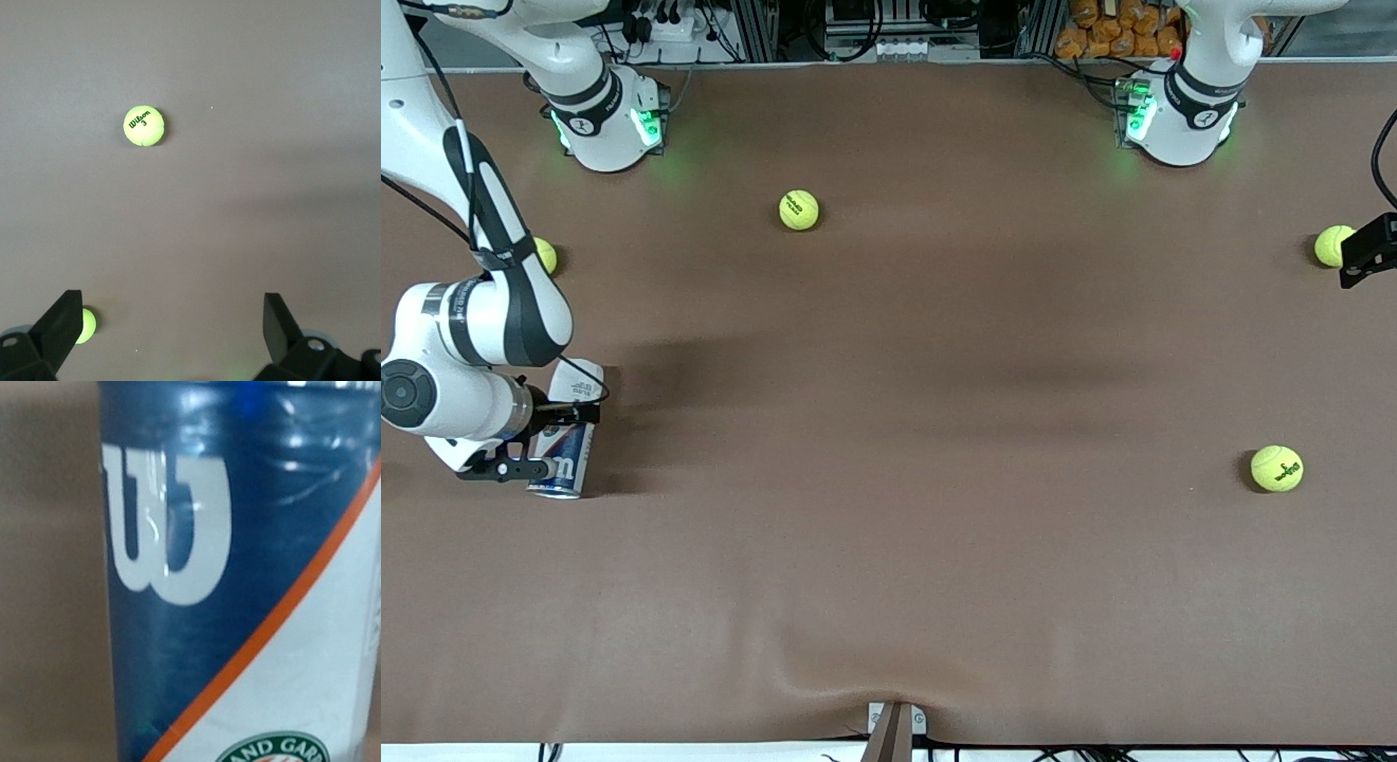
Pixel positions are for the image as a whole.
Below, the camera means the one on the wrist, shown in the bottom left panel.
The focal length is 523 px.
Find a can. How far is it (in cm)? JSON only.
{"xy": [247, 605], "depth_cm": 10.7}
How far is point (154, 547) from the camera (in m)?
0.107
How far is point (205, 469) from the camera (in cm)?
9.9
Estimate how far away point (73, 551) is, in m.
0.173
